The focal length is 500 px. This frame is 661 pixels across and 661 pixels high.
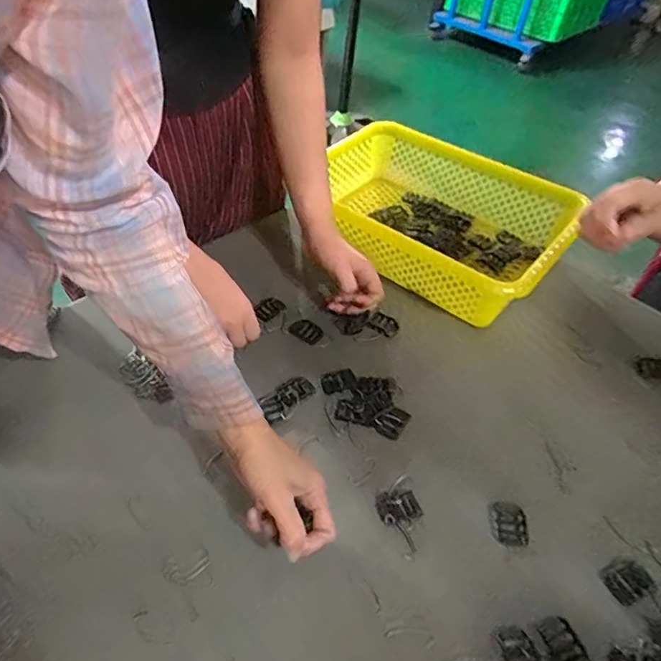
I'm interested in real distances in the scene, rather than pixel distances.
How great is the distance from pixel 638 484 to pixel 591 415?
0.085 m

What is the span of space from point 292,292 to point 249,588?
0.369 meters

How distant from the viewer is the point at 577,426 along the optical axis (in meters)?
0.565

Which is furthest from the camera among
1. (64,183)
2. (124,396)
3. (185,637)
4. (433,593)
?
(124,396)

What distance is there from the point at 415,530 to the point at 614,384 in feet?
1.016

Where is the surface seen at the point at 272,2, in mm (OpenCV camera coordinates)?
(-63, -343, 531)

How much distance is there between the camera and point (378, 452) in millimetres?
511

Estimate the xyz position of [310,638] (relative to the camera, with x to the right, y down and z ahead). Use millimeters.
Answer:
(-18, 247, 394)

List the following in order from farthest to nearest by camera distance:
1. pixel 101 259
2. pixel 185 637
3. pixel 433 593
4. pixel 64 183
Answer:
pixel 433 593
pixel 185 637
pixel 101 259
pixel 64 183

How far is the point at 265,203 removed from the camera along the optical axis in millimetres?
749

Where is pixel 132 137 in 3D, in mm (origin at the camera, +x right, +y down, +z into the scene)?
(-125, -120, 304)

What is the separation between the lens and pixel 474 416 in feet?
1.837

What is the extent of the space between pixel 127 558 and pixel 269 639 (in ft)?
0.457

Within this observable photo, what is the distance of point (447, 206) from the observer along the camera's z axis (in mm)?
809

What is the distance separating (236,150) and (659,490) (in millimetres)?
588

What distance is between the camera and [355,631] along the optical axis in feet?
1.315

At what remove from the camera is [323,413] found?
53.8 cm

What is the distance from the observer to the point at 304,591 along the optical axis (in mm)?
415

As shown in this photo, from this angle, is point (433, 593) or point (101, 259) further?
point (433, 593)

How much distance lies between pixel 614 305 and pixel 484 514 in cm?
38.3

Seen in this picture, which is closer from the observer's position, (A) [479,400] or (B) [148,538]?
(B) [148,538]

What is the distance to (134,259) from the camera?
34.6 centimetres
